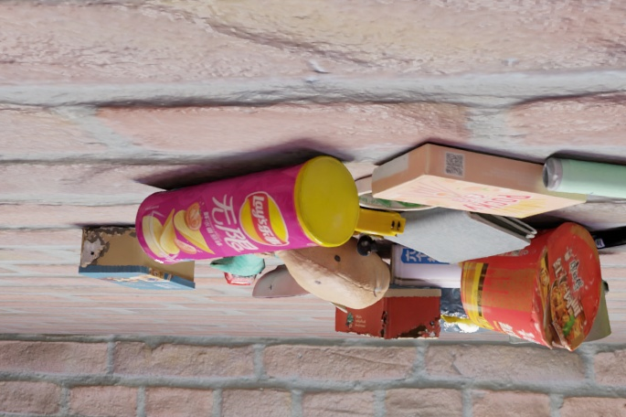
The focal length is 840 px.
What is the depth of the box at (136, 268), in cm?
104.1
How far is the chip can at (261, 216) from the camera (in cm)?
71.6
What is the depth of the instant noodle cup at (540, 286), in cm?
91.6
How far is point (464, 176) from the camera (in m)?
0.669
